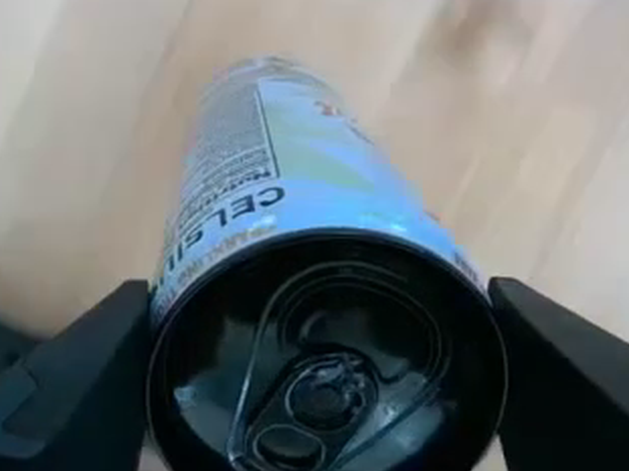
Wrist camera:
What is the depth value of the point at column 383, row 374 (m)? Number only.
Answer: 0.097
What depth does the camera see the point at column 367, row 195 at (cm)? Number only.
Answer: 10.1
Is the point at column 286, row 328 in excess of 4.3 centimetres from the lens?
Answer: Yes
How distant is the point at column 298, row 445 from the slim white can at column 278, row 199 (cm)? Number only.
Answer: 3.6
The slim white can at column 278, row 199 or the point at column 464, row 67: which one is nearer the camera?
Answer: slim white can at column 278, row 199
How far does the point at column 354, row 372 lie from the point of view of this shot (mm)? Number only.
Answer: 96
